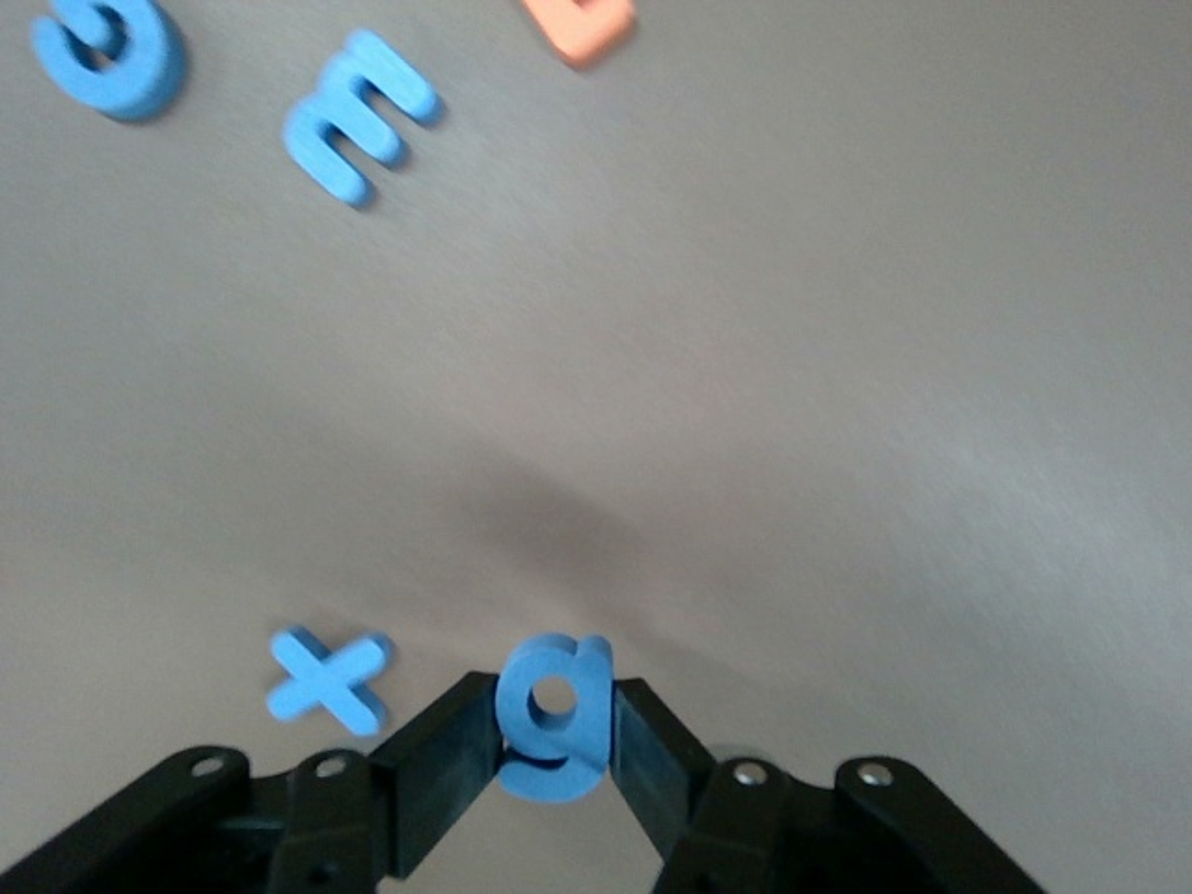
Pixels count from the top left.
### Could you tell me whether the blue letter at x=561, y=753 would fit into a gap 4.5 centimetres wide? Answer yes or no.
Yes

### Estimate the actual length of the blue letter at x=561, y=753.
Approx. 3.4 centimetres

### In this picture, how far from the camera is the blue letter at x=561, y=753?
Approx. 14.4 centimetres

